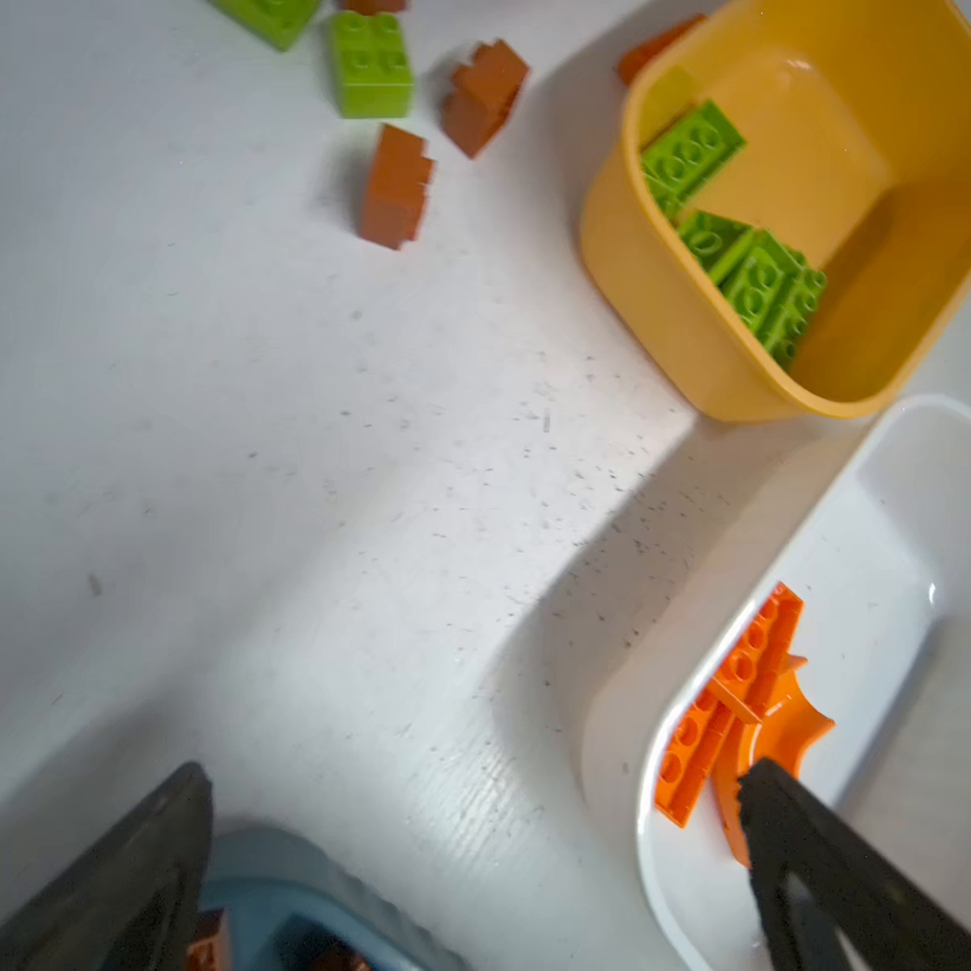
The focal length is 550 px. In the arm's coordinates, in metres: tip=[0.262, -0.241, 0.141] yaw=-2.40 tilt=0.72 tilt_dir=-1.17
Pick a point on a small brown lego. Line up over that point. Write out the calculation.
Small brown lego: at (486, 86)
Going straight down, the gripper lands at: (379, 680)
Offset right in the image: about 0.035 m
Offset up in the image: about 0.232 m
Image right, in the arm's axes = (cos(yaw), sin(yaw)) = (cos(-2.40), sin(-2.40)) = (-0.737, -0.675)
Image up, in the arm's axes = (-sin(yaw), cos(yaw)) = (0.675, -0.737)
Move = offset right * image right + offset up * image up = 0.035 * (-0.737, -0.675) + 0.232 * (0.675, -0.737) = (0.131, -0.195) m
New position = tip + move = (0.262, -0.241) + (0.131, -0.195) = (0.393, -0.436) m
Length of the move = sqrt(0.131^2 + (-0.195)^2) = 0.235 m
Lined up already (within 0.02 m)? 0.235 >= 0.02, so no
